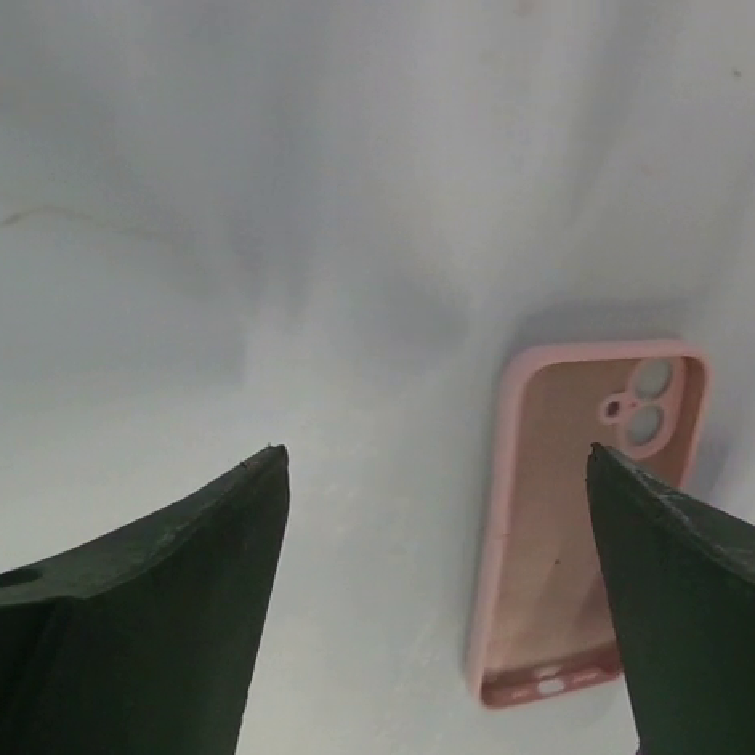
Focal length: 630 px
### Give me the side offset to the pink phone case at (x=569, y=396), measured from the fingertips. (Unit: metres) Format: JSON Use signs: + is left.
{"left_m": -0.043}

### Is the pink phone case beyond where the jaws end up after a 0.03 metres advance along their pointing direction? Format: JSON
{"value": true}

